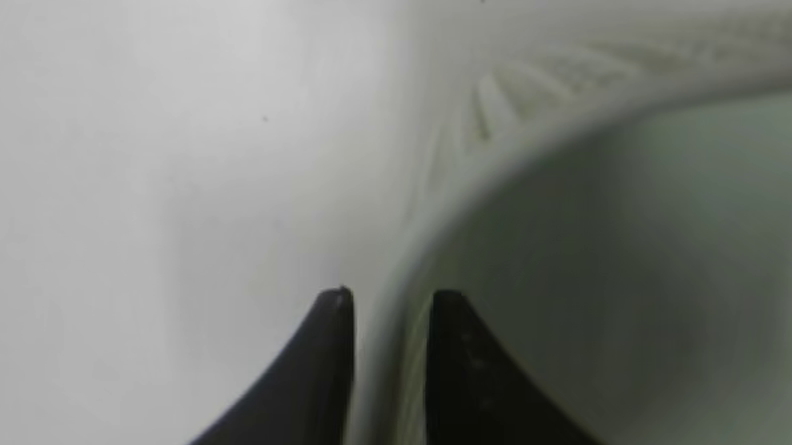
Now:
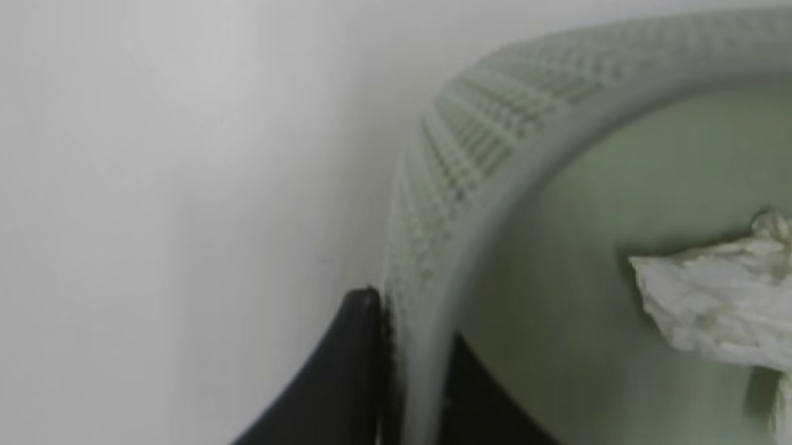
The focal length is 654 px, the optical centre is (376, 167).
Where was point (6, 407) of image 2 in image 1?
out of view
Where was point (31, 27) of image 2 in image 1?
out of view
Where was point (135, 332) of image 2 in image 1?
out of view
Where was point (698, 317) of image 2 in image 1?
out of view
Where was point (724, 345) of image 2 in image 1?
out of view
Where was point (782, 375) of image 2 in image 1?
out of view
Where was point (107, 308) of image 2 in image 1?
out of view
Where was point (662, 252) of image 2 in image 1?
out of view
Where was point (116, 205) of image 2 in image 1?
out of view
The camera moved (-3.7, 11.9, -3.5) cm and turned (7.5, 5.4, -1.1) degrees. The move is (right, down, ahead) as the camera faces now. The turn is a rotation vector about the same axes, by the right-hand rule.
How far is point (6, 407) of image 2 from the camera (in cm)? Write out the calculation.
Match in image 1: out of view, so can't triangulate
Estimated depth ≈ 18.2 cm
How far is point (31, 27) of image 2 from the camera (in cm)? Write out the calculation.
Match in image 1: out of view, so can't triangulate
Estimated depth ≈ 16.0 cm
